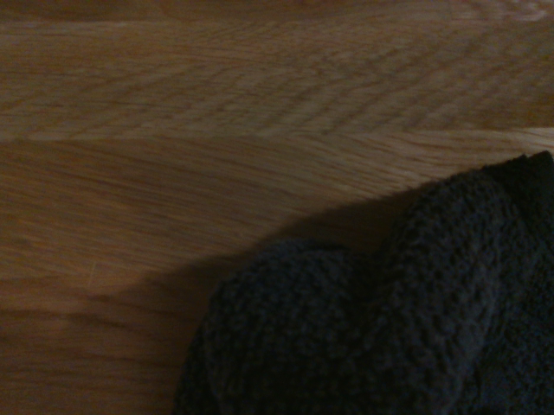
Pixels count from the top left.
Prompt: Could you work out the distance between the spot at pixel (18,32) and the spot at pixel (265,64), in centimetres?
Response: 9.5 centimetres.

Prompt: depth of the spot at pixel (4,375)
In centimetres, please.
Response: 17.0 centimetres.

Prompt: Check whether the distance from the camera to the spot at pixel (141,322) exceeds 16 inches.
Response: No.

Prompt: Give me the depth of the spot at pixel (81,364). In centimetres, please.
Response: 17.3 centimetres.

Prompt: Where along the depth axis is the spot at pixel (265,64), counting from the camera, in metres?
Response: 0.208 metres.

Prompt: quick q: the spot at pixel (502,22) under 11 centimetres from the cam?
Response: No.

